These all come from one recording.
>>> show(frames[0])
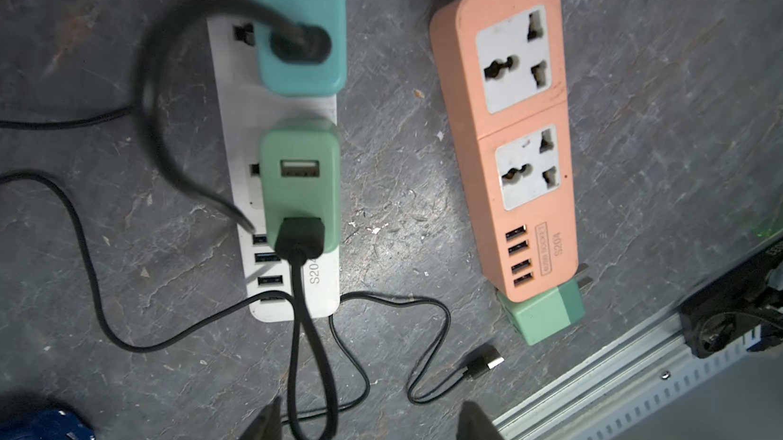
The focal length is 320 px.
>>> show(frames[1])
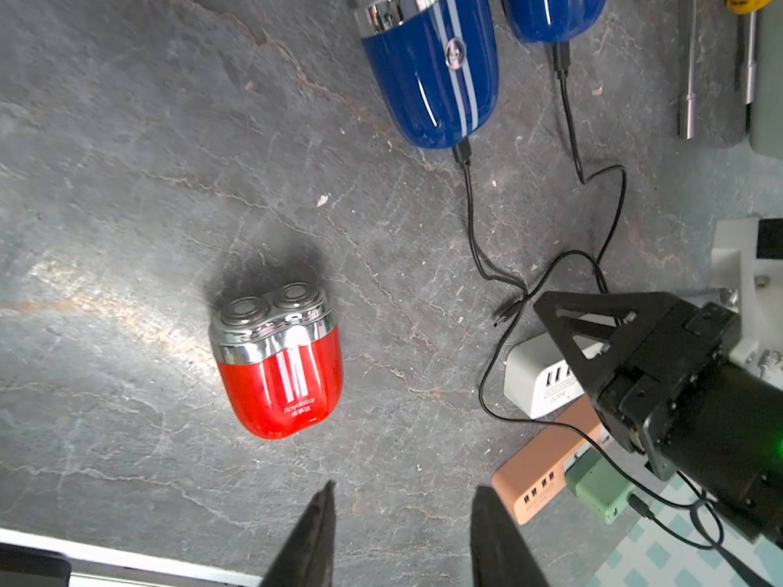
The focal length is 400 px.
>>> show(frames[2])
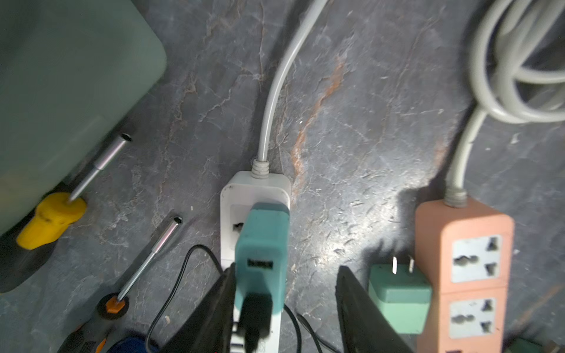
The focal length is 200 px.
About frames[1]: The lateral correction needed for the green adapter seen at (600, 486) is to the right.
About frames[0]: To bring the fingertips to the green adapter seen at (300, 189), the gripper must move 0.9 in to the left, 2.2 in up and 1.7 in forward.
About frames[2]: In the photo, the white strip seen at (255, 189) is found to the left of the gripper.
